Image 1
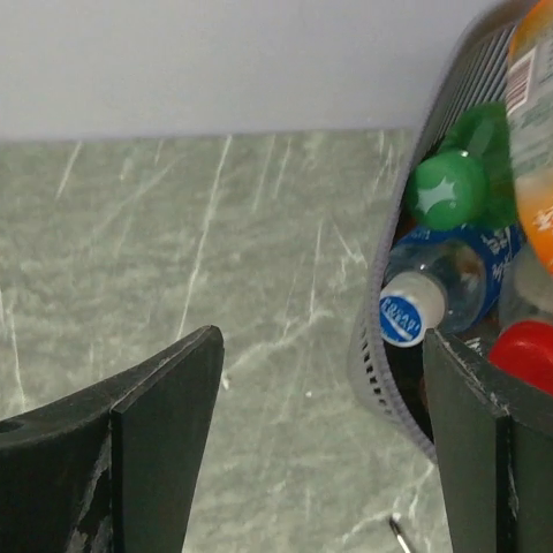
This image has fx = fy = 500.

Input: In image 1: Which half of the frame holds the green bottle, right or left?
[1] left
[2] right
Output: 2
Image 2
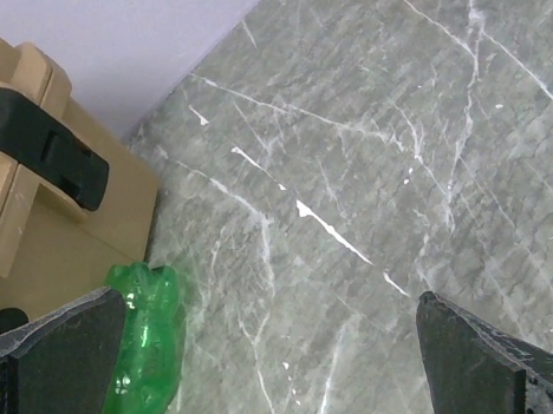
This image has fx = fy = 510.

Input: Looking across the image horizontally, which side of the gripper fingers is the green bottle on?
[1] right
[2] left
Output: 2
